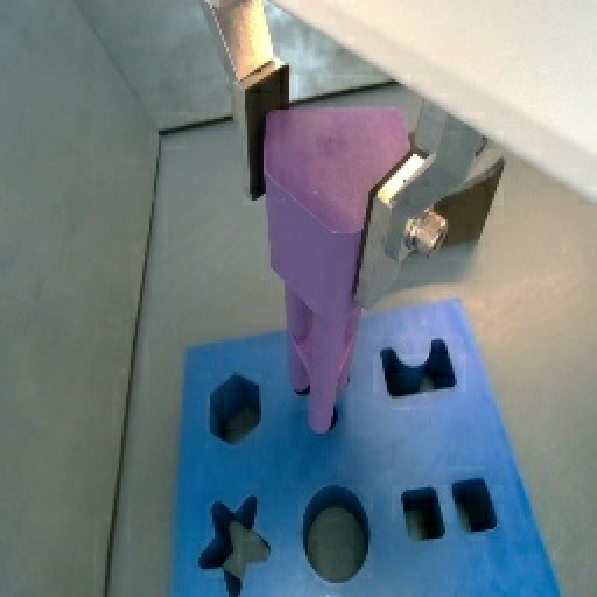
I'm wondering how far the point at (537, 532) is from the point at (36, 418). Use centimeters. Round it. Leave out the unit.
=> 35
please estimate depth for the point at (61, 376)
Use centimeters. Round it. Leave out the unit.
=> 30
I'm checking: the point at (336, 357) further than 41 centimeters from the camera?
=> No.
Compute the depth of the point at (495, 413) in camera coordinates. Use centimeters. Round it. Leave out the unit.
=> 25
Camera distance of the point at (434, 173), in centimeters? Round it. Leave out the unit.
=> 10
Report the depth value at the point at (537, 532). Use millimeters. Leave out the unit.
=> 219
